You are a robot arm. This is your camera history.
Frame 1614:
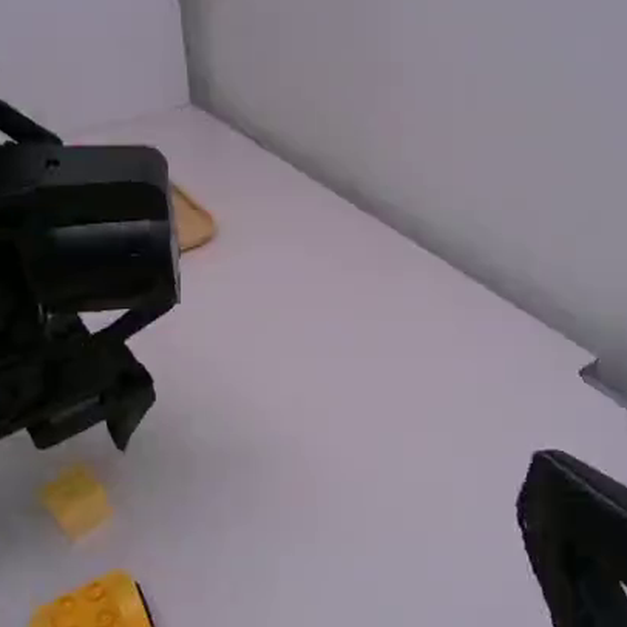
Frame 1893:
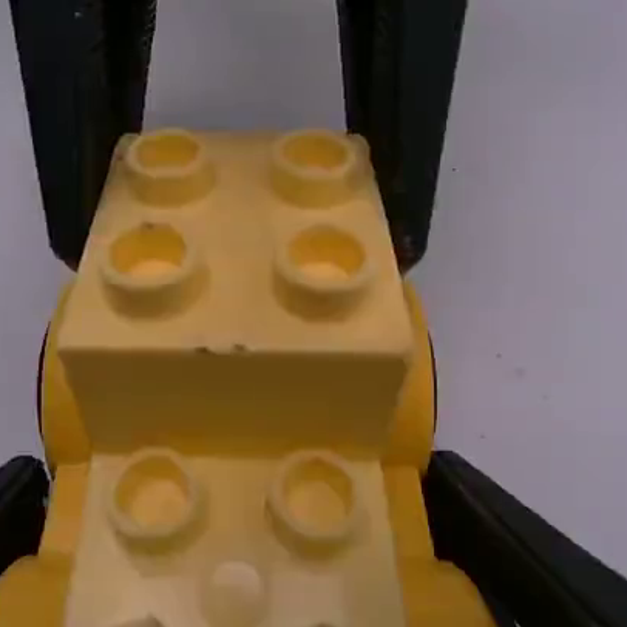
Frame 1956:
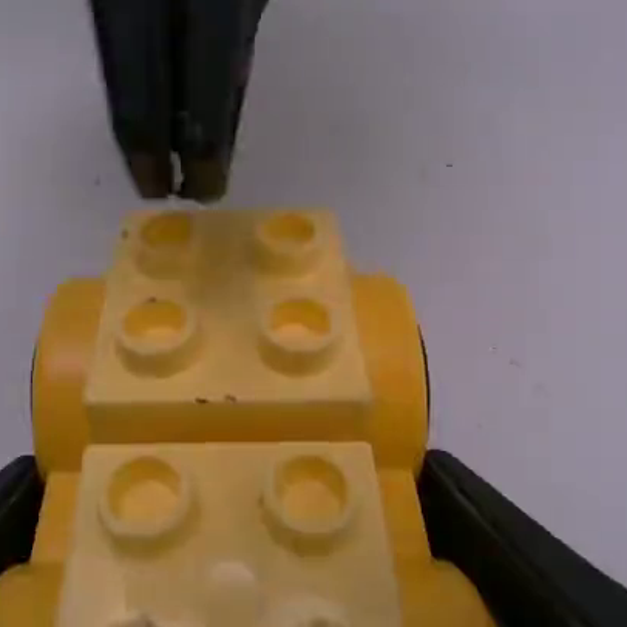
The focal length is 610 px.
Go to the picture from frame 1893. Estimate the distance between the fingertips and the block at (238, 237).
Close to 4.7 centimetres.

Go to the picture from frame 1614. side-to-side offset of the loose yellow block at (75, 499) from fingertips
I'd say 9.8 centimetres left.

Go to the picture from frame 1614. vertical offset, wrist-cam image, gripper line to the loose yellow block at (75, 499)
Moving 21.7 centimetres down aligns it.

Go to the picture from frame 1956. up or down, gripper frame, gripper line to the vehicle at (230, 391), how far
It's 2.8 centimetres up.

